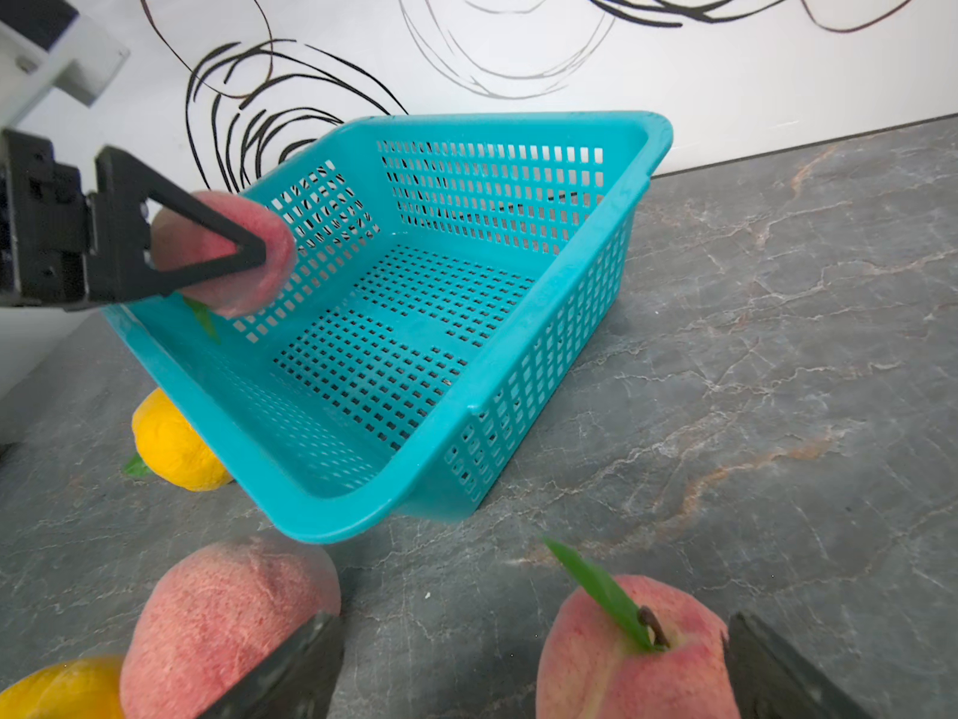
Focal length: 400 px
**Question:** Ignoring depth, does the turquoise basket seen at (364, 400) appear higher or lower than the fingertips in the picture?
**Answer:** The turquoise basket seen at (364, 400) is higher in the picture.

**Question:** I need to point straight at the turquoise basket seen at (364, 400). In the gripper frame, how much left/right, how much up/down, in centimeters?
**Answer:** Shift 13.0 centimeters left and 7.5 centimeters down.

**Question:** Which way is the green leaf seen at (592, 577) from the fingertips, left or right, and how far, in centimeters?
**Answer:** Should be 1.7 centimeters right.

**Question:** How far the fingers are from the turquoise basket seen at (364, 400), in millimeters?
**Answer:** Something like 247 millimeters.

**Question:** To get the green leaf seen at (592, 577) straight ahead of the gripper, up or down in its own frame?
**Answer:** Move the gripper down.

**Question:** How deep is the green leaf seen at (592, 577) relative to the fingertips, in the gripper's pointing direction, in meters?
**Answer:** 0.020 meters in the pointing direction.

